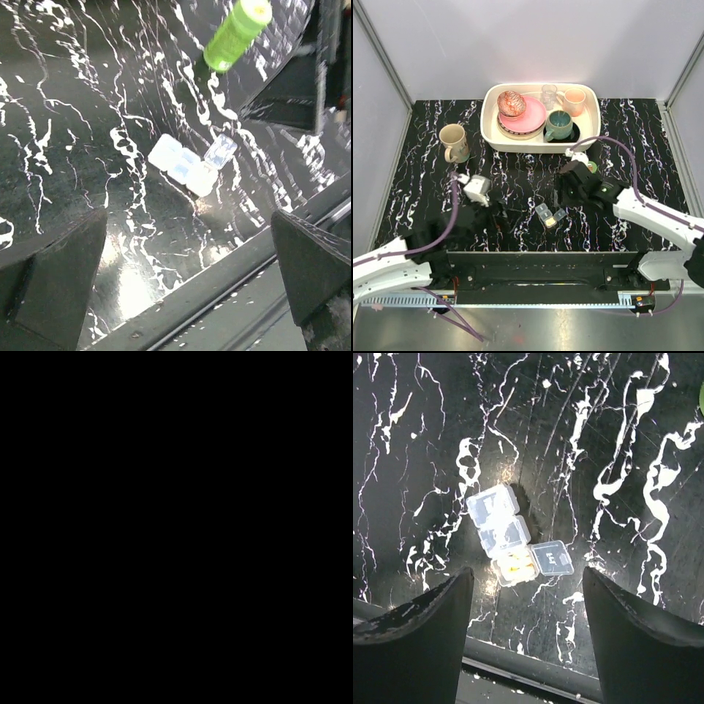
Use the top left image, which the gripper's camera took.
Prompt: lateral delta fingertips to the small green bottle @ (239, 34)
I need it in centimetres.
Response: right: 6.3 centimetres

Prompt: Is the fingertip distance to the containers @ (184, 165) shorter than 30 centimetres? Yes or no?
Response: yes

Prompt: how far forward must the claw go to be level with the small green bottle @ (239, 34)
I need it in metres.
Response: 0.308 metres

